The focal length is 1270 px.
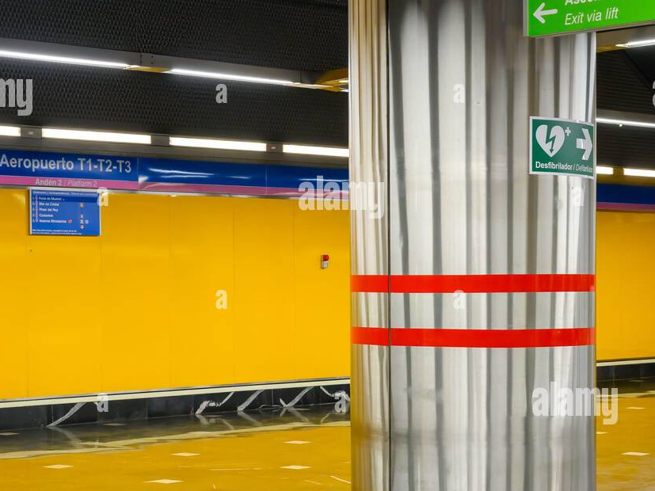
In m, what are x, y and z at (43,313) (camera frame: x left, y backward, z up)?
(3.13, -14.09, -0.75)

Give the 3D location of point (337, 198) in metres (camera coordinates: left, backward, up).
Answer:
(-0.14, -16.84, 0.62)

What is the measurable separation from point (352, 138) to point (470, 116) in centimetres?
76

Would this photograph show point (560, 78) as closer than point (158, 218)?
Yes

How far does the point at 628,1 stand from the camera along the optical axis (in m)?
6.38

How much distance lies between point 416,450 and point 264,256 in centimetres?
984

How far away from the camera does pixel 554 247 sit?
623 centimetres

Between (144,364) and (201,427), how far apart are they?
1.27 metres

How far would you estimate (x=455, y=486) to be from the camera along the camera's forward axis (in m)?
6.23

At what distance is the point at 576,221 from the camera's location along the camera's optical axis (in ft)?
20.7

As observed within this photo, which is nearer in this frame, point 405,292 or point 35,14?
point 405,292

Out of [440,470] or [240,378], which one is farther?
[240,378]

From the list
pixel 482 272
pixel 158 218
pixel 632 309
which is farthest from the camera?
pixel 632 309

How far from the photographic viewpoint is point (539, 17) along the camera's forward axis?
20.4 feet

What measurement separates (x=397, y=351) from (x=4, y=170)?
8.23 m

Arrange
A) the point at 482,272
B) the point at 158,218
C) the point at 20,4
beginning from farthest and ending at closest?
1. the point at 158,218
2. the point at 20,4
3. the point at 482,272

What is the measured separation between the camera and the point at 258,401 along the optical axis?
52.6 feet

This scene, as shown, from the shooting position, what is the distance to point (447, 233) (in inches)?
246

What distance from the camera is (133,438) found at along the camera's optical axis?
13.1 metres

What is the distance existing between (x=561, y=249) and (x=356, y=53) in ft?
4.93

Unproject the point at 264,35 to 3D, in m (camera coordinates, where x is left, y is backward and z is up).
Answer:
(0.73, -14.81, 2.45)

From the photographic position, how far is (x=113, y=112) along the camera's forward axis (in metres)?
14.2

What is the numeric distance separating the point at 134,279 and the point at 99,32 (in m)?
3.05
